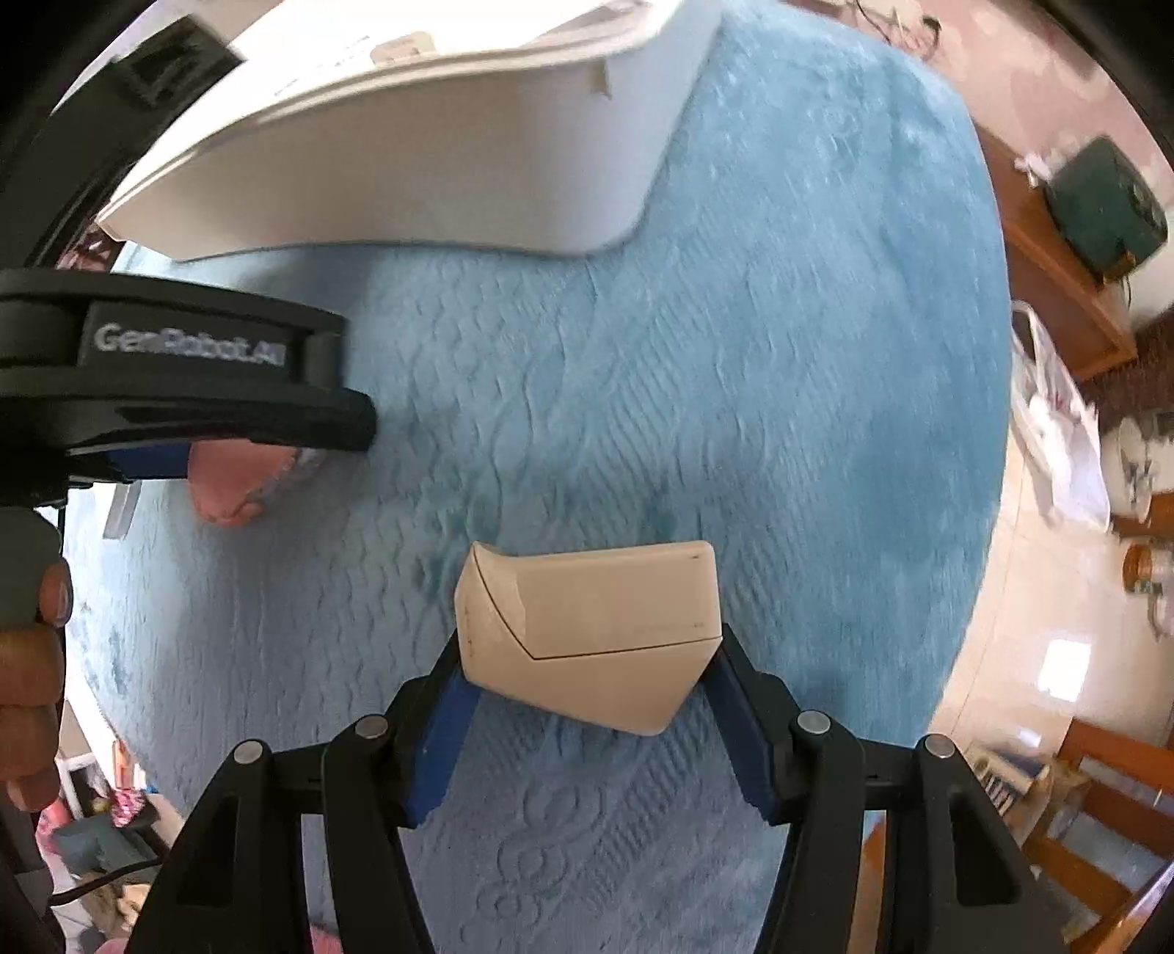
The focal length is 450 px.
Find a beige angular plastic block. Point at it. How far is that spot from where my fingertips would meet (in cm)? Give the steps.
Where the fingertips would meet: at (596, 643), depth ≈ 12.9 cm
Beige angular plastic block: at (595, 632), depth ≈ 9.3 cm
Forward = object depth − fingertip depth = 9.3 − 12.9 = -3.6 cm
Right of the fingertips ≈ -0.1 cm
Down from the fingertips ≈ -1.3 cm
Straight-line distance = √(forward² + right² + down²) = √((-3.6)² + (-0.1)² + (-1.3)²) = 3.8 cm
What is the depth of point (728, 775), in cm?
11.9
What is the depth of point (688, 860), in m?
0.118
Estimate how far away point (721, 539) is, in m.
0.123
